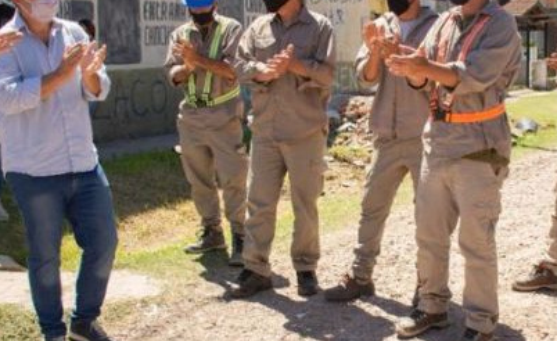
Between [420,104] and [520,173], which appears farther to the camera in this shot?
[520,173]

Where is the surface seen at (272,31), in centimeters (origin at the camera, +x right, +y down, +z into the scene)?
(-3, -97, 682)

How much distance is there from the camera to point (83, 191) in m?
5.68

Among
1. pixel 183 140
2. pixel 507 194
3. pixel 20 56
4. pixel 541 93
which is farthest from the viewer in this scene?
pixel 541 93

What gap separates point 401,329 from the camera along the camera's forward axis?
5882 millimetres

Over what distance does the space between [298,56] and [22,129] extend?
2.03 metres

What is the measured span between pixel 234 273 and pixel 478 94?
282cm

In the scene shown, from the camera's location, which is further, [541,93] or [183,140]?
[541,93]

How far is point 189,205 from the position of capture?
10.7 m

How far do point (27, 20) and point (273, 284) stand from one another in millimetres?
2718

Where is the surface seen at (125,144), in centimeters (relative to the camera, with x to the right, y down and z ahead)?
(-211, -34, 1373)

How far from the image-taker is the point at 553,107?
20893 mm

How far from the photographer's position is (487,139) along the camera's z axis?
17.8 ft

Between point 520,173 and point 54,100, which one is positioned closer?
point 54,100

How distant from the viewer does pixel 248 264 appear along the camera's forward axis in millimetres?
6983

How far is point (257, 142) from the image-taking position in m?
6.94

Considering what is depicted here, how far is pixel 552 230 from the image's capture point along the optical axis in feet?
22.1

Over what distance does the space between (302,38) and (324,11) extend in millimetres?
12984

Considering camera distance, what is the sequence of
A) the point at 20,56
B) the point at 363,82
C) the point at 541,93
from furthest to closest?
1. the point at 541,93
2. the point at 363,82
3. the point at 20,56

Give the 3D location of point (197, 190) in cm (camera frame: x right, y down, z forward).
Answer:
(-66, 17, 805)

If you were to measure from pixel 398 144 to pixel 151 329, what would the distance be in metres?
2.03

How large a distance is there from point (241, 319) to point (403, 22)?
7.42ft

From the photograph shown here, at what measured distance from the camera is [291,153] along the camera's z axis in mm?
6810
